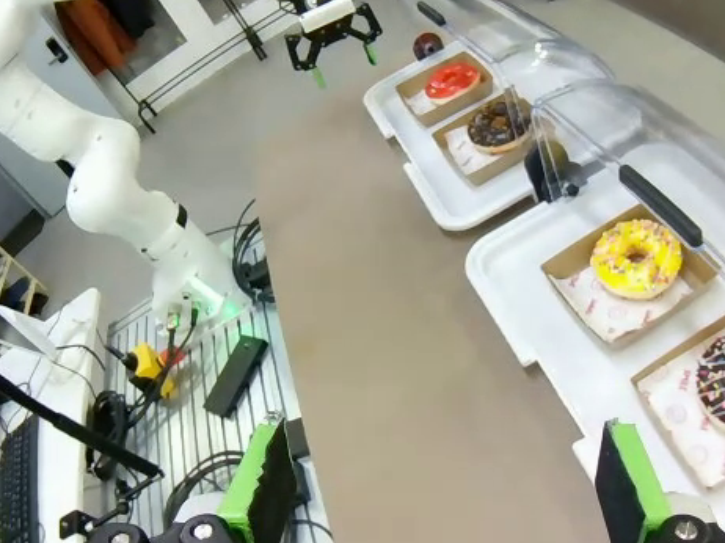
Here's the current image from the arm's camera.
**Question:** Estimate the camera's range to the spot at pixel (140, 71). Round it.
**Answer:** Looks like 410 centimeters.

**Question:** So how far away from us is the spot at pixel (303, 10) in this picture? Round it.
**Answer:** 75 centimeters.

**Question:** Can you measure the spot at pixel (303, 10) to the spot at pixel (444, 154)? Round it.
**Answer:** About 30 centimeters, straight-line.

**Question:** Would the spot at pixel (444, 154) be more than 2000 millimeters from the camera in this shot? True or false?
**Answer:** False

